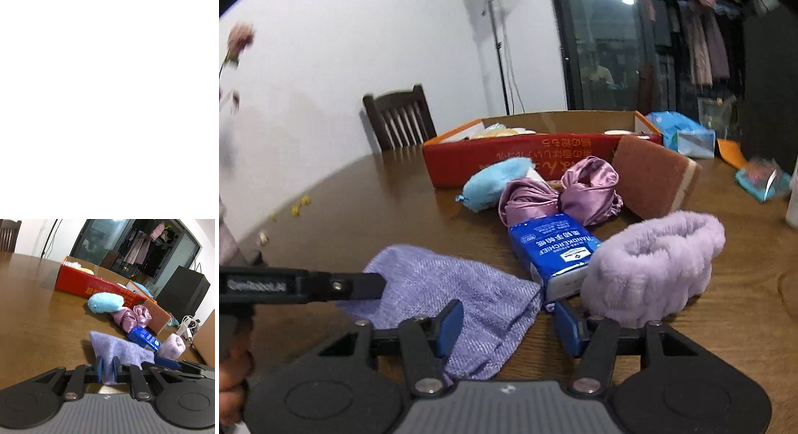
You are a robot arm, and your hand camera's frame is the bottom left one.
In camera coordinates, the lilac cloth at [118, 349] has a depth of 0.16 m.
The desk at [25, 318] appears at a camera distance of 0.18 m.
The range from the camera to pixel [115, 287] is 0.34 m.
